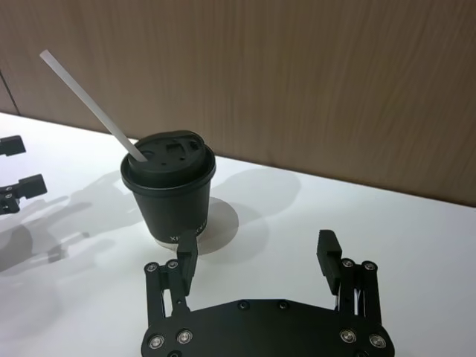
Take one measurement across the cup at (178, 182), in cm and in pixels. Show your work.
Real span ≈ 8.1 cm
Opposite edges: (137, 204), (215, 163)
Span in pixels = sqrt((215 - 137)^2 + (204 - 163)^2) = 88 px
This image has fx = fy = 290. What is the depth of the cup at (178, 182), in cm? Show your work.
Depth = focal length * real span / span in pixels = 290 * 8.1 / 88 = 26.7 cm
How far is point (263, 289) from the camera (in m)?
0.293
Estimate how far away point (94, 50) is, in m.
0.426
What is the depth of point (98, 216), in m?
0.362
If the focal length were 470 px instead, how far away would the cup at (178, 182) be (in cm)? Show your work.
Depth = focal length * real span / span in pixels = 470 * 8.1 / 88 = 43.3 cm
